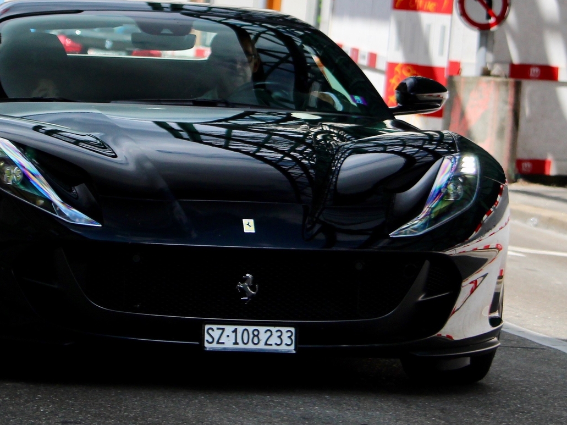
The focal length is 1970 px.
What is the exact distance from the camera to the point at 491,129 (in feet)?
64.8

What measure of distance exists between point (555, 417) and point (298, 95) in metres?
1.75

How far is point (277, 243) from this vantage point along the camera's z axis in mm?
6319

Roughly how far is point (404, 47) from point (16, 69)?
530 inches

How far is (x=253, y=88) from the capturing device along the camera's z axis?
24.9ft

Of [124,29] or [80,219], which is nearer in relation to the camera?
[80,219]

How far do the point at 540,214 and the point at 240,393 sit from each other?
10355 millimetres

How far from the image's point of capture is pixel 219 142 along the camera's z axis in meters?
6.74

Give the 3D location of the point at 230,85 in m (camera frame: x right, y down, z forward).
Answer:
(-0.20, -0.49, 7.58)

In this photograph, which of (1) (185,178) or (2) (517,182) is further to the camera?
(2) (517,182)

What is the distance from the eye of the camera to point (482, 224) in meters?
6.75

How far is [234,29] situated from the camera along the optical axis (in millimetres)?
7891

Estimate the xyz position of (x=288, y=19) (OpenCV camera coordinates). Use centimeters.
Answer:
(2, -81, 827)

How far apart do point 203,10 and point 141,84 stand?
70cm

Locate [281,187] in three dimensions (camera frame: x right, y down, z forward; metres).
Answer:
(-0.01, -0.08, 6.45)

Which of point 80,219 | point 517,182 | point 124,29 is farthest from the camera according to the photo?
point 517,182

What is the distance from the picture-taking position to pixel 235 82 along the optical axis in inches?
299

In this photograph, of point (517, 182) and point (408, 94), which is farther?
point (517, 182)

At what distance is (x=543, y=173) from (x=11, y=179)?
564 inches

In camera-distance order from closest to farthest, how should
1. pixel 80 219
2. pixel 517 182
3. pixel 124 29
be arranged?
pixel 80 219 → pixel 124 29 → pixel 517 182

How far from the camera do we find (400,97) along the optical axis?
779 centimetres

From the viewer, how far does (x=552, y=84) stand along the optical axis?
20281 millimetres

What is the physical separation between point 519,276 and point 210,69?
180 inches
